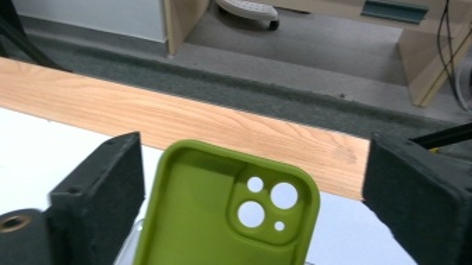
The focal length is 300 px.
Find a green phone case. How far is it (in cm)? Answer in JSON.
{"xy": [210, 255], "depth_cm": 14.7}
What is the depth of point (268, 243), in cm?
14.6
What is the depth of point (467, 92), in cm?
138.8
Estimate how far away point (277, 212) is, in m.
0.147
